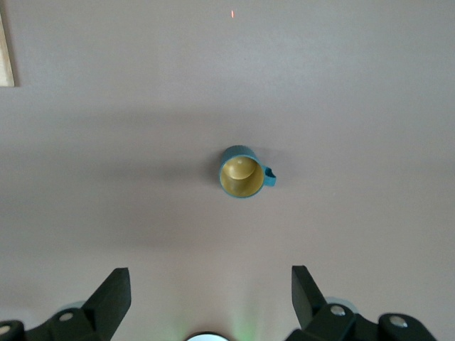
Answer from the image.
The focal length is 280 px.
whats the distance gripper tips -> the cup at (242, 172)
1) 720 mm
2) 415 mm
2

